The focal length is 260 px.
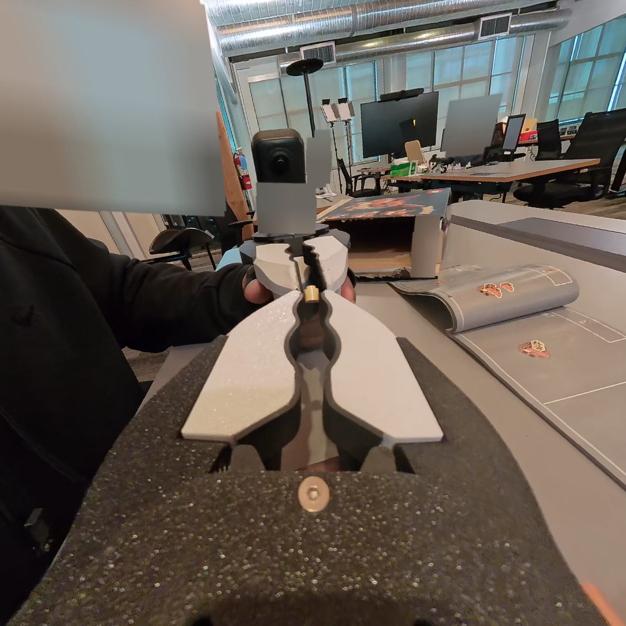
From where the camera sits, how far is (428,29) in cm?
460.2

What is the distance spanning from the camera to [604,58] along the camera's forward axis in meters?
4.786

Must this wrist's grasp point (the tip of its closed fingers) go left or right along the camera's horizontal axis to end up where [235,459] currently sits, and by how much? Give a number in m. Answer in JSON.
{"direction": "left", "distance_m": 0.017}

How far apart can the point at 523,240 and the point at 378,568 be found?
1.868 ft

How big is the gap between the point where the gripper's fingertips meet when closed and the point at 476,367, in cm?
17.6

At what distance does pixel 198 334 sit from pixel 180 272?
90mm

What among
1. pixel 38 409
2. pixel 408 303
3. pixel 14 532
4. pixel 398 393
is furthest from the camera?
pixel 408 303

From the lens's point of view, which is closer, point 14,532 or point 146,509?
point 146,509

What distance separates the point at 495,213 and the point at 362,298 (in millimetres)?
501

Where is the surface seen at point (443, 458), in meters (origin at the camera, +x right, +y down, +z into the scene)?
(0.030, 0.033, 0.060)

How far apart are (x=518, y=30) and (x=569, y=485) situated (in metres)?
8.116

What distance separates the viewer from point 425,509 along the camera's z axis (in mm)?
48

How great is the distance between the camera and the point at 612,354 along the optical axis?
212 mm

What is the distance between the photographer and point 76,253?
0.983 feet

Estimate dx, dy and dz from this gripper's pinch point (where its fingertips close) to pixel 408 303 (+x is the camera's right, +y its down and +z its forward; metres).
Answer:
(0.124, -0.003, 0.195)

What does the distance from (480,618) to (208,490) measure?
4.6 cm

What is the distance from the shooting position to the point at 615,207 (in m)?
3.011

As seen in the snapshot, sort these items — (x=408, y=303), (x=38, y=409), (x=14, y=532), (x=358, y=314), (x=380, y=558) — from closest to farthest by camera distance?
(x=380, y=558) < (x=358, y=314) < (x=14, y=532) < (x=38, y=409) < (x=408, y=303)

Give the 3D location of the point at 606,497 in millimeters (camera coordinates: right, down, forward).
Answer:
(154, 97, 138)

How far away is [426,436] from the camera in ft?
0.210

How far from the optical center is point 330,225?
585 mm

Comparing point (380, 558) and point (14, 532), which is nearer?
point (380, 558)

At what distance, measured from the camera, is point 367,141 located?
16.174 feet

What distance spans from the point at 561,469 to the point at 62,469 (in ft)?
1.037

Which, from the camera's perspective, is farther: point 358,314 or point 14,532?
point 14,532

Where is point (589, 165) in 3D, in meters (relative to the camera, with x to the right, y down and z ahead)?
(2.196, -1.167, 2.082)

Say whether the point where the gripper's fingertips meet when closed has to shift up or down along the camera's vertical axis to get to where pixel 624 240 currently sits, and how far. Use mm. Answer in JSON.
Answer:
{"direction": "up", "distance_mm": 99}
